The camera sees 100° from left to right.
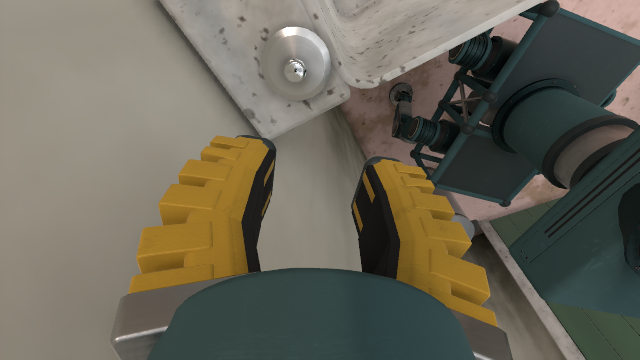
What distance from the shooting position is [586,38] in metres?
0.577

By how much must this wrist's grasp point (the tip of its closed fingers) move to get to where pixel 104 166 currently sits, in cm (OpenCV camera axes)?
(-10.8, -1.1, 1.9)

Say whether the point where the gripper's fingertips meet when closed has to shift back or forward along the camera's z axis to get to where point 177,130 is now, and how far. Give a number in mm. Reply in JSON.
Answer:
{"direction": "forward", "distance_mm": 78}

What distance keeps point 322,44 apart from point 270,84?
63 mm

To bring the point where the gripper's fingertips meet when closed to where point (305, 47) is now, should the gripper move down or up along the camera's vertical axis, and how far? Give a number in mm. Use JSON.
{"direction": "up", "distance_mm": 126}

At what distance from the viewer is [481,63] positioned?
662 mm

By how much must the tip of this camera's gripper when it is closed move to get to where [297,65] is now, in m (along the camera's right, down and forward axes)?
(-0.018, -0.106, 0.121)

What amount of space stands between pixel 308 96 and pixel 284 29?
6.4cm

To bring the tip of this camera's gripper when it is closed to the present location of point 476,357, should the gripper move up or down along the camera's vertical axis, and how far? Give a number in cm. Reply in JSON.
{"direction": "down", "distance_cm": 3.1}

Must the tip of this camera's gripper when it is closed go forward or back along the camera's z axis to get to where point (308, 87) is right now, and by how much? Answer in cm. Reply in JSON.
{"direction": "forward", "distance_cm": 15.2}

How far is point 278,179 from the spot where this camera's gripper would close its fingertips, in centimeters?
20.5

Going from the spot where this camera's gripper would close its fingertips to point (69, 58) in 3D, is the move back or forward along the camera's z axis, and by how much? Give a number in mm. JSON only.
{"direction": "forward", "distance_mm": 25}

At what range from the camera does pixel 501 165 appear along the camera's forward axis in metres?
0.776

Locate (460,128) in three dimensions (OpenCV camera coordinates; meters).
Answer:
(0.375, -0.137, 0.723)

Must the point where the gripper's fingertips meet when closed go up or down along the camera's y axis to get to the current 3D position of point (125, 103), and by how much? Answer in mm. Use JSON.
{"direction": "up", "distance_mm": 51}

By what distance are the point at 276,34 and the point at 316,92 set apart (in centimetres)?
6.3

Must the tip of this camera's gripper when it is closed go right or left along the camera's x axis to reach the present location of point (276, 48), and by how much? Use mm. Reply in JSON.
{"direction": "left", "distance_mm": 38}

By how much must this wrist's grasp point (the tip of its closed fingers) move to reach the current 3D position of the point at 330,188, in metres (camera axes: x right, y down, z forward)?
(0.021, 0.012, 0.389)

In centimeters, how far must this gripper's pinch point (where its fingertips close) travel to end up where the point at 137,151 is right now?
11.5

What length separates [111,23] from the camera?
180 millimetres
